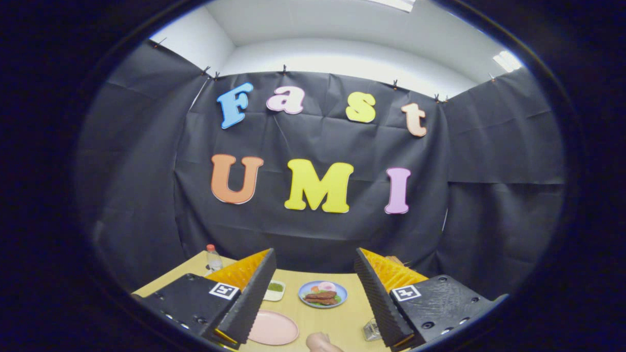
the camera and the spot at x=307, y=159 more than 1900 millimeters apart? No.
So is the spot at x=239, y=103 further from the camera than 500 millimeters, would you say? Yes.
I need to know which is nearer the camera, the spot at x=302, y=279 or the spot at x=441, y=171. The spot at x=302, y=279.
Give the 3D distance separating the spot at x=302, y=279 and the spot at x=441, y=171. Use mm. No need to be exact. 1092 millimeters.
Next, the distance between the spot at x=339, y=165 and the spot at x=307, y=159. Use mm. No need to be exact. 180 millimeters.
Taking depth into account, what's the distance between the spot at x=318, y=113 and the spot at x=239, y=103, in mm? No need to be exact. 555 millimeters.
